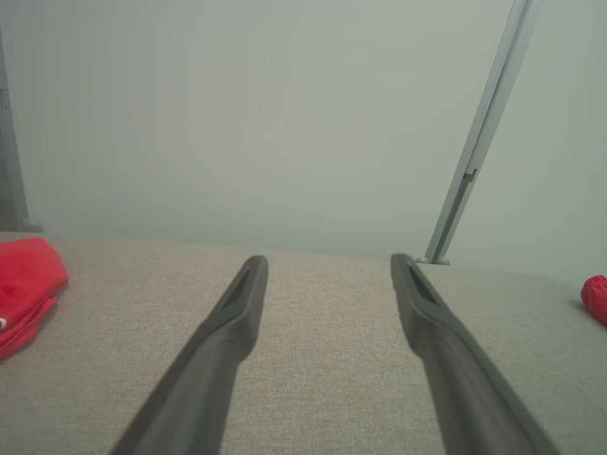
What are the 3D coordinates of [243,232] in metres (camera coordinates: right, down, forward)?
(-0.141, 0.012, 0.755)

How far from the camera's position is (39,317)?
257 mm

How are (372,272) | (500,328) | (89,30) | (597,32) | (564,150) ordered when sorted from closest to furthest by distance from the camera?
(500,328) → (372,272) → (89,30) → (597,32) → (564,150)

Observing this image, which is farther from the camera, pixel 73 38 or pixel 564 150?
pixel 564 150

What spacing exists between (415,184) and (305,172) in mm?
273

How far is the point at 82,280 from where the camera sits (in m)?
0.328

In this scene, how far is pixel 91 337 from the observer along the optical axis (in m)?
0.258

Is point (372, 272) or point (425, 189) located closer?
point (372, 272)

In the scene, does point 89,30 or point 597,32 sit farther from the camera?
point 597,32

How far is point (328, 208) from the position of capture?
0.751m

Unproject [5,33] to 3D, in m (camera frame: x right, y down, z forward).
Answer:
(-0.515, -0.336, 0.563)

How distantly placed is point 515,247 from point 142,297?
3.123ft

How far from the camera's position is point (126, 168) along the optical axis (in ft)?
2.210

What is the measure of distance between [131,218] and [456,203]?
30.72 inches

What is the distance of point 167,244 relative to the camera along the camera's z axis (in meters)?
0.440

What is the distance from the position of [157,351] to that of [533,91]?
0.890 metres

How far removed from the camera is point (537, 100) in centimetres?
69.2

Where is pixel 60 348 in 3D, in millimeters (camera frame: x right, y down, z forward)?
(-184, 92, 243)

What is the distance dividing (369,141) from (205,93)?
350mm

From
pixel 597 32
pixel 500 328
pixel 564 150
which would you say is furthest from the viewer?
pixel 564 150

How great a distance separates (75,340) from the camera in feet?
0.828

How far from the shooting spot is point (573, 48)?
648 millimetres

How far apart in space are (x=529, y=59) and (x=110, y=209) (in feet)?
3.223
